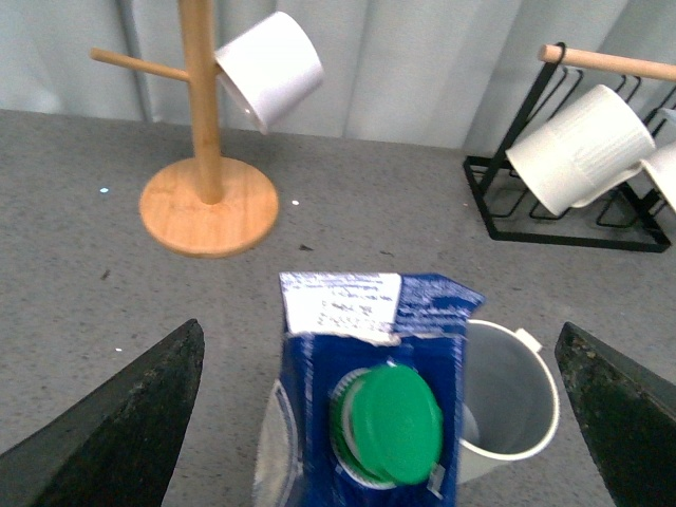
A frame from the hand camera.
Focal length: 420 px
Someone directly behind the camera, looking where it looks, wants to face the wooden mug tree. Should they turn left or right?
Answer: left
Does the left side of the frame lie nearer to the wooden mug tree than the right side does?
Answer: yes
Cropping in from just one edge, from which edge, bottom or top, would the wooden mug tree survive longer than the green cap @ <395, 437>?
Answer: bottom
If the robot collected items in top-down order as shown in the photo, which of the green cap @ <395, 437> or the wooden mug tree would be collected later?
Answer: the green cap
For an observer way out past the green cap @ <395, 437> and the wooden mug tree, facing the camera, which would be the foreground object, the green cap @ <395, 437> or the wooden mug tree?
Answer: the wooden mug tree
